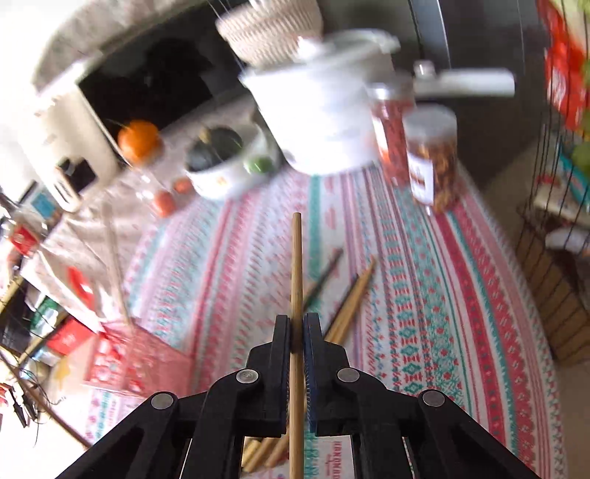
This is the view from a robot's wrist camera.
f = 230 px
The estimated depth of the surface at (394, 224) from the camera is 32 cm.
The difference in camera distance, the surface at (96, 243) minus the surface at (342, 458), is 44 cm.
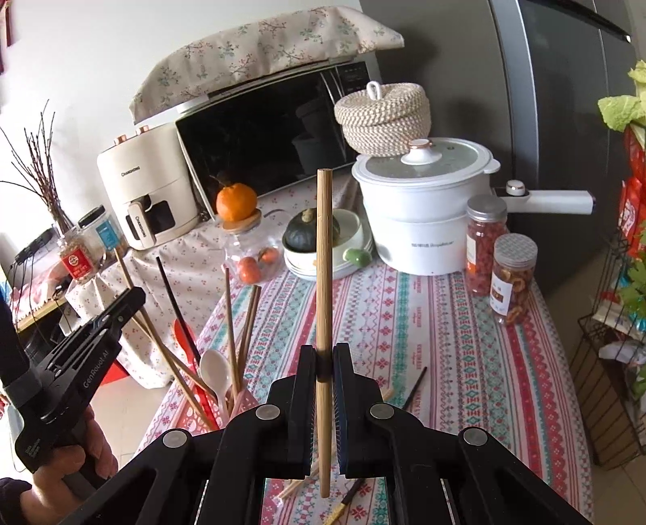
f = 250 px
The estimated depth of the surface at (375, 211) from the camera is 47 cm.
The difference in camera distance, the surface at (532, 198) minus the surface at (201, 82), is -7 cm.
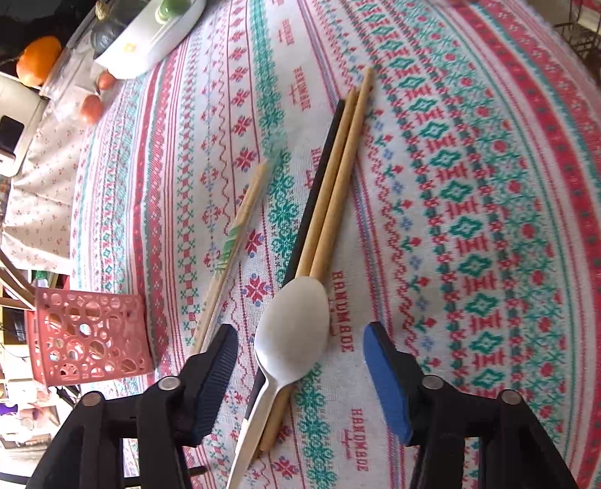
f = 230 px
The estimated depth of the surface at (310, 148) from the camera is 15 cm.
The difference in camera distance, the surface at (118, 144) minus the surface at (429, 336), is 16 cm.
